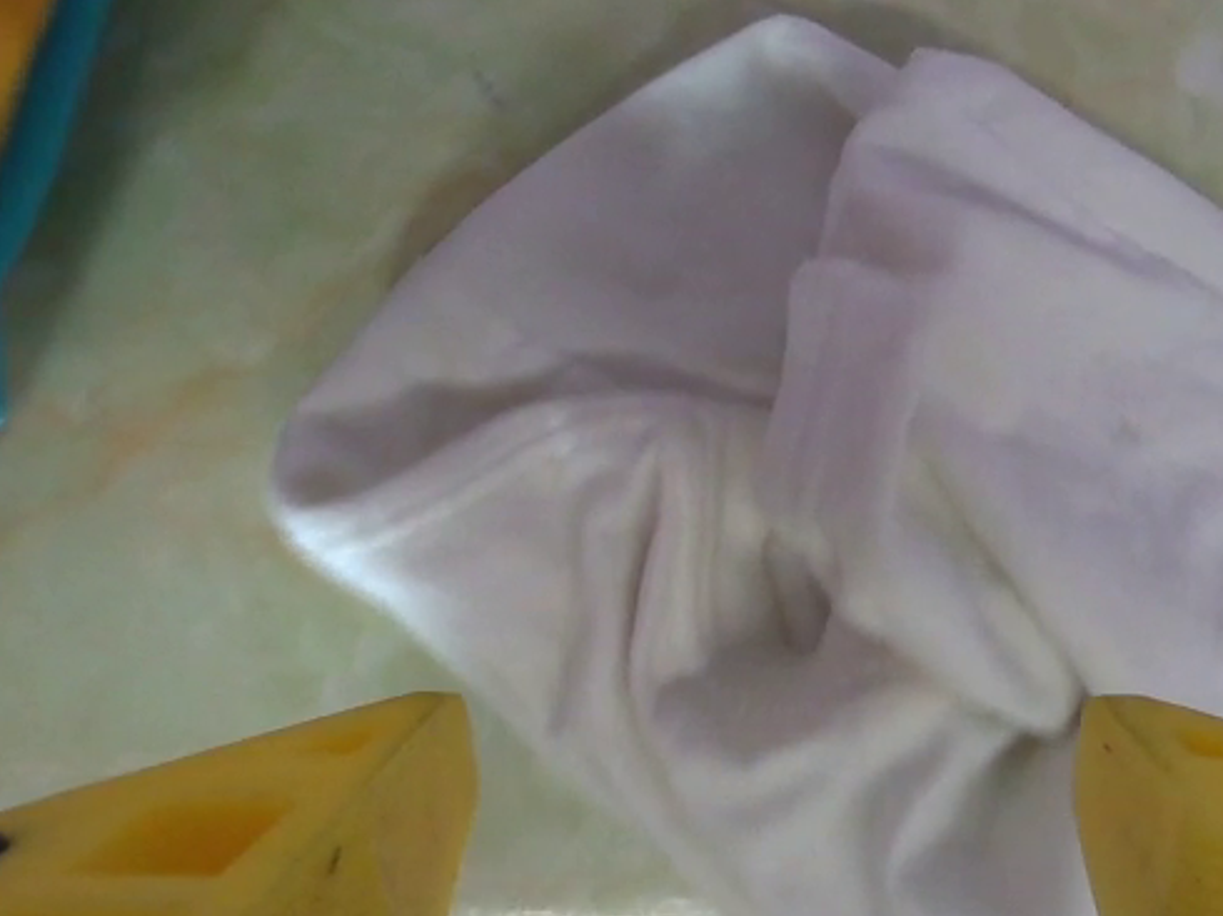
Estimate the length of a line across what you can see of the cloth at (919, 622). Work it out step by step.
Actual span ~ 18.0 cm
Endpoints: (742, 913), (1186, 187)
Apparent span = sqrt((1186 - 742)**2 + (913 - 187)**2) = 851 px
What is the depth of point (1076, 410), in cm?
19.6
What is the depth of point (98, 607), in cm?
17.8
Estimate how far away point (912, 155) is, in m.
0.20
